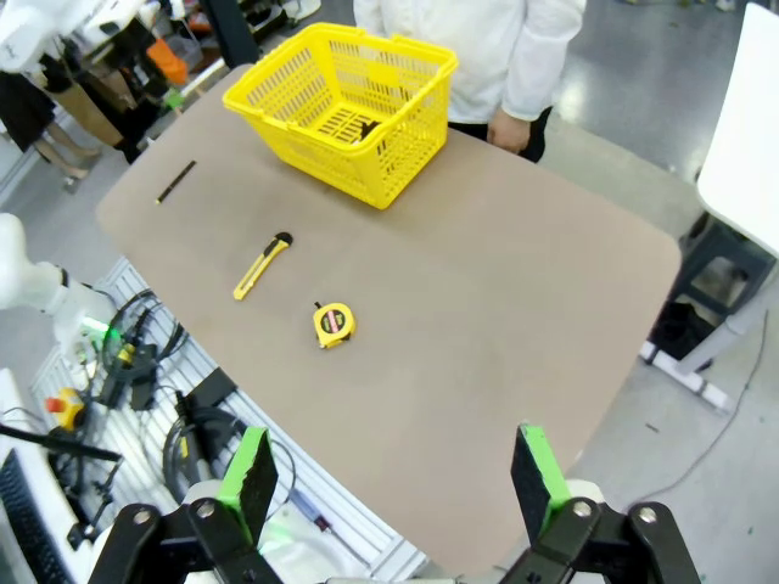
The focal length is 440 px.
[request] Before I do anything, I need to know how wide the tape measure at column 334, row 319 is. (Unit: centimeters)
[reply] 6 cm
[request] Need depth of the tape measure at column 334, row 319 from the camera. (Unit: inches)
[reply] 26 in
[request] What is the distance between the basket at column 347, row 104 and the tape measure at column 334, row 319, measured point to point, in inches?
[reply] 19 in
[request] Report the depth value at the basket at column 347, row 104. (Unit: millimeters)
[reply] 867 mm
